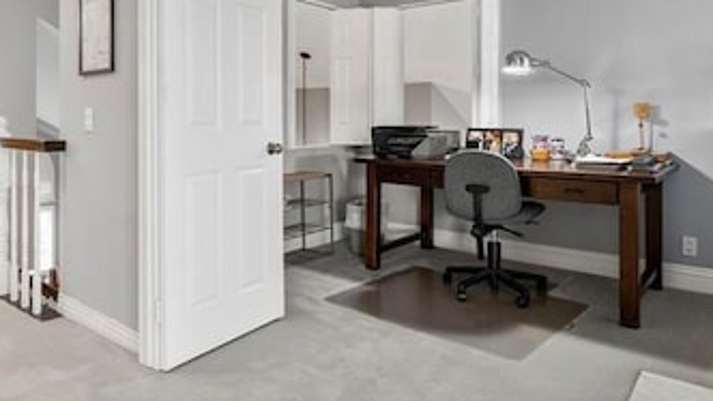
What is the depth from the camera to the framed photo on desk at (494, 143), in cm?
373.4
